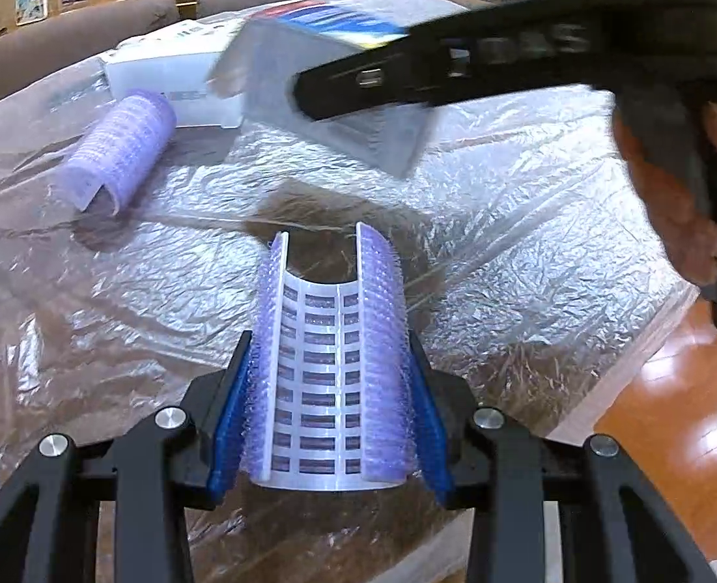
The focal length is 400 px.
the depth at the box located at <271, 68>? Use cm.
Answer: ~12.4 centimeters
Out of the plastic-covered round table located at <4, 312> and the purple hair roller located at <327, 364>, which one is the farther away?
Answer: The plastic-covered round table
What depth does the camera see pixel <561, 30> at? Use cm.
Answer: ~5.6 centimeters
For this image, determine the depth of pixel <300, 410>. Use cm.
Answer: ~8.9 centimeters
